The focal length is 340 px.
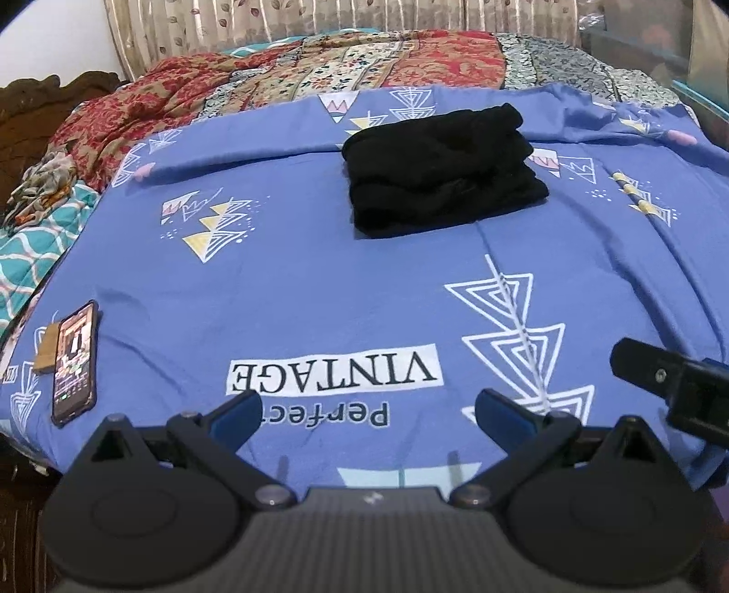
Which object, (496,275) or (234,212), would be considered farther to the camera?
(234,212)

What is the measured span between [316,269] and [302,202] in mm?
142

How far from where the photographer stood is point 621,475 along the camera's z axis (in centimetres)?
5.4

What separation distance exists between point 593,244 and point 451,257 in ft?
0.525

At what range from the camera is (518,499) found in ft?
0.181

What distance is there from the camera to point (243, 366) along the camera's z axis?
0.265 meters

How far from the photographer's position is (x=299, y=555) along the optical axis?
4.3cm

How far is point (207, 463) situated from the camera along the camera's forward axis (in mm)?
68

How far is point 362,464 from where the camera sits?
0.203 metres

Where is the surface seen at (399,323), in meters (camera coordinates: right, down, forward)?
(0.022, 0.008, 0.277)

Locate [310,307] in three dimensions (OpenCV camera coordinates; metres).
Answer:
(-0.056, -0.006, 0.301)

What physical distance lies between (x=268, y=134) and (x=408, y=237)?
15.69 inches

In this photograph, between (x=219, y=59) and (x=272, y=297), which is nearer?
(x=272, y=297)

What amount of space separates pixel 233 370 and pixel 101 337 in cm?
20.6

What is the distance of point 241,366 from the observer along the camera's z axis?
26.5 centimetres

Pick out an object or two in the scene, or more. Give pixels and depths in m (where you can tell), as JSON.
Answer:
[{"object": "black pants", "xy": [442, 171], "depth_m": 0.341}, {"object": "red patterned quilt", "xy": [283, 73], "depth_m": 0.626}, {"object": "phone", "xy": [75, 361]}, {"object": "blue patterned bedsheet", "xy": [319, 283], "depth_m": 0.321}, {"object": "teal blanket", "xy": [32, 265]}]

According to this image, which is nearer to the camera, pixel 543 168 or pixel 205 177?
pixel 543 168

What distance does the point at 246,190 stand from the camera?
1.548 ft
